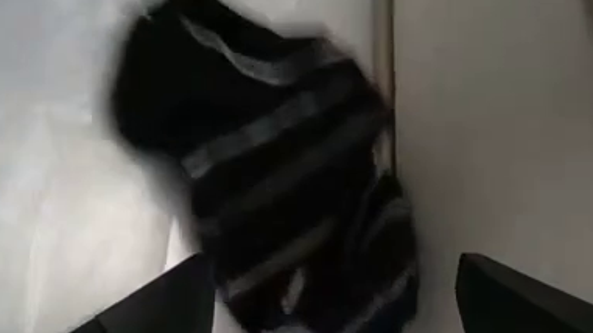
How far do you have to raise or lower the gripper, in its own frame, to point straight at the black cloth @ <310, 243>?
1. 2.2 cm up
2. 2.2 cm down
2. 2.2 cm down

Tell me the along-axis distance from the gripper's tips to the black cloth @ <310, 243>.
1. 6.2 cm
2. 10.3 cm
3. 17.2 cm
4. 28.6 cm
1. 6.2 cm

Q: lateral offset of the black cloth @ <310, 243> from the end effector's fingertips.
0.4 cm left.

